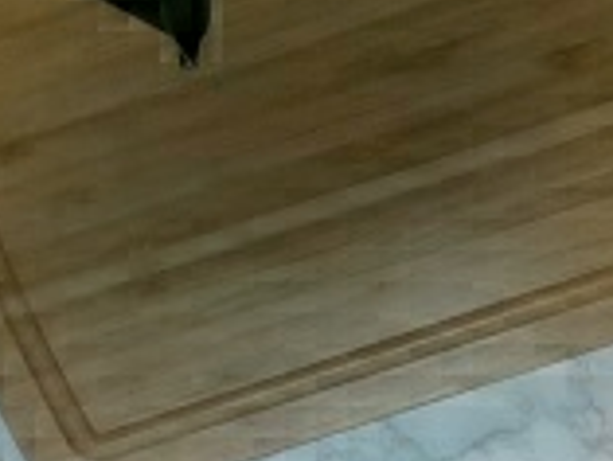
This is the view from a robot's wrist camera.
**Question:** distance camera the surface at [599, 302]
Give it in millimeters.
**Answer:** 403 millimeters

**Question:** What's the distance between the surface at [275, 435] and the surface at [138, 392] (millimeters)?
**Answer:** 48 millimeters

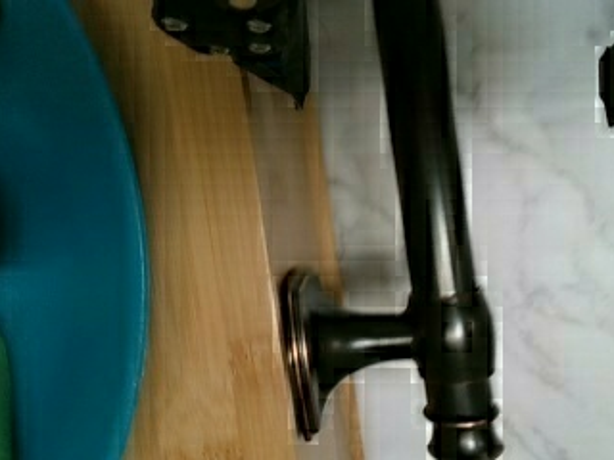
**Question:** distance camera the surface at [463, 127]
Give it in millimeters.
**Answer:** 268 millimeters

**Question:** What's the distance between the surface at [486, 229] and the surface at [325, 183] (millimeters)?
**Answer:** 77 millimeters

